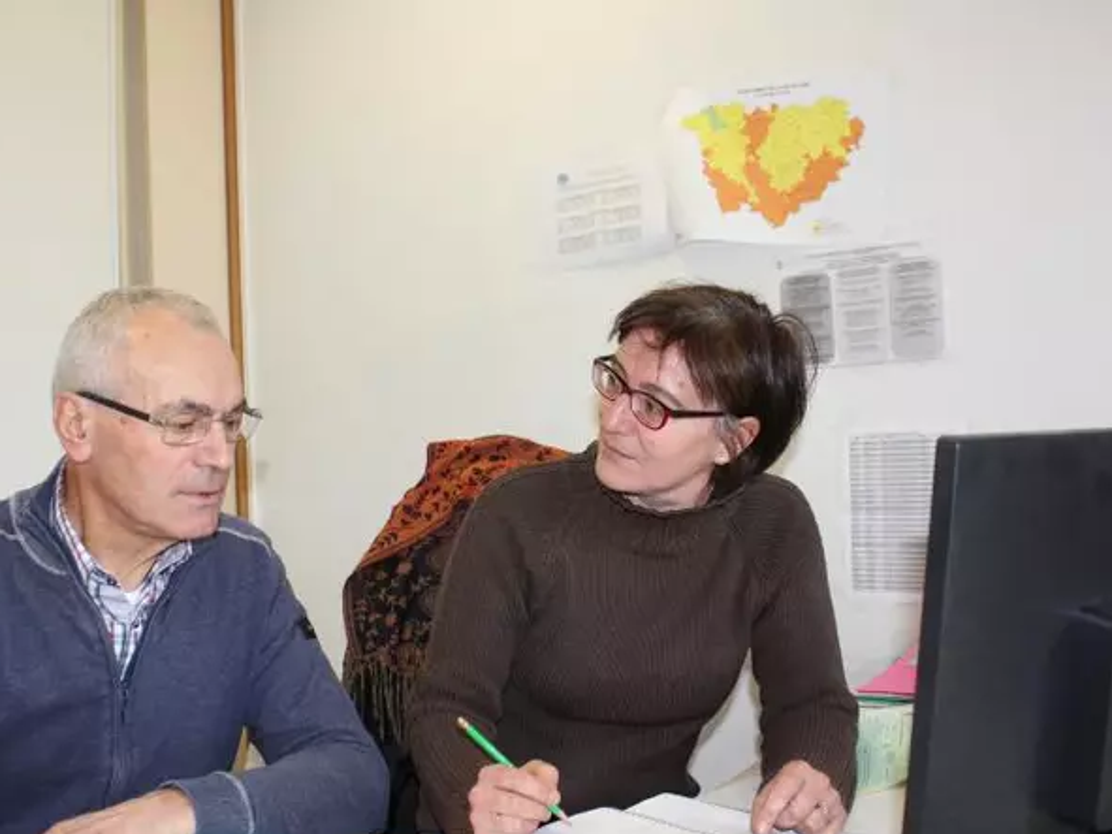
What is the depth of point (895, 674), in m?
1.937
